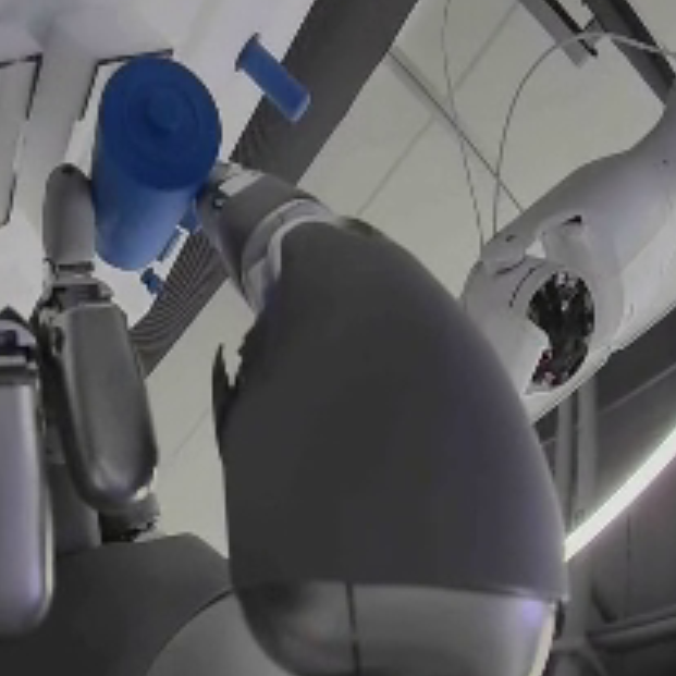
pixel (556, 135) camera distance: 4.7 ft
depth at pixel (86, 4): 0.3 ft
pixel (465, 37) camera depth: 4.5 ft
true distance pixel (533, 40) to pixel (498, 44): 0.4 ft
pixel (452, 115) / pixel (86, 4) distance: 5.2 ft
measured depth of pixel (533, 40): 4.3 ft
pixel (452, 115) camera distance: 5.0 ft
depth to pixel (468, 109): 4.9 ft
